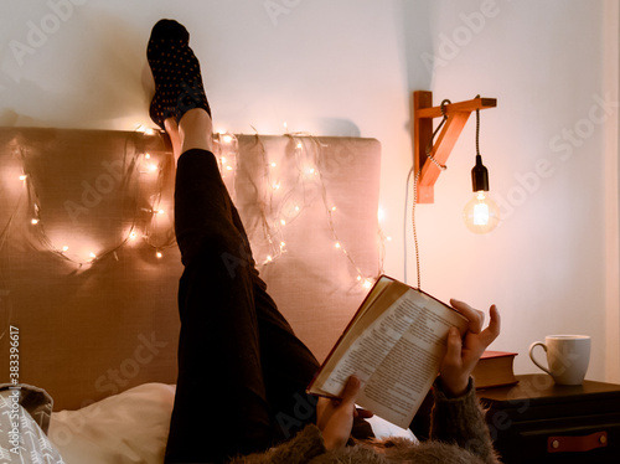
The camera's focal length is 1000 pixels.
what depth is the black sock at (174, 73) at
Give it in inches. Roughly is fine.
72 in
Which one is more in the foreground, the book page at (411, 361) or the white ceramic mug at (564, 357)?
The book page
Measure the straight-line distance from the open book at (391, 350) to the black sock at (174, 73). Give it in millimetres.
685 mm
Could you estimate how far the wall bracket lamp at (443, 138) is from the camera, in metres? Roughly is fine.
2.06 m
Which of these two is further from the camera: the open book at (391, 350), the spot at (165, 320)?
The spot at (165, 320)
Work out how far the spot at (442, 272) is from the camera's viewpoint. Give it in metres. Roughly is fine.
2.20 m
